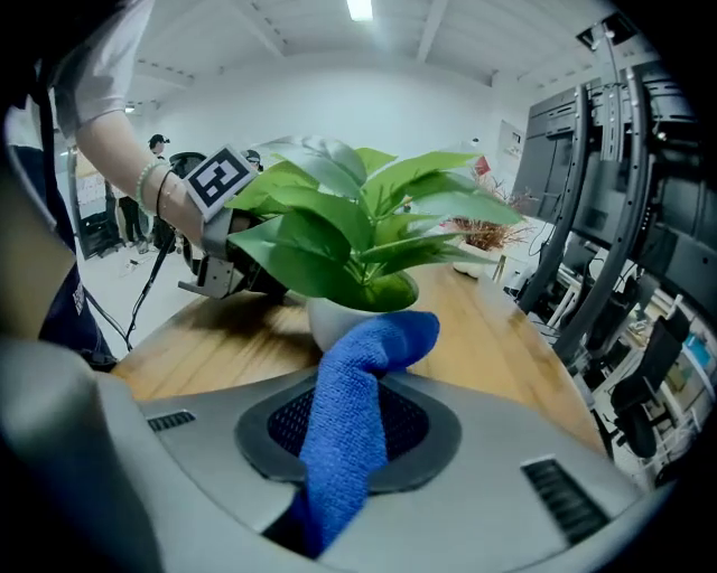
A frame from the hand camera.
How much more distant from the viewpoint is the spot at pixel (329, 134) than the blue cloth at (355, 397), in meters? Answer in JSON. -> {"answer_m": 1.449}
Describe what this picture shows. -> A wide-angle view shows a leafy green plant in a white pot on a wooden table, with a blue fabric-covered gripper finger in front and a person's arm reaching in from the left.
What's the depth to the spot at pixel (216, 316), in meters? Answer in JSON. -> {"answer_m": 0.176}
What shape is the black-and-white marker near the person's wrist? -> The marker is square.
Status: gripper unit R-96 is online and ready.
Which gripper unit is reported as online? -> Unit R-96.
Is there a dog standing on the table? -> No, there isn't.
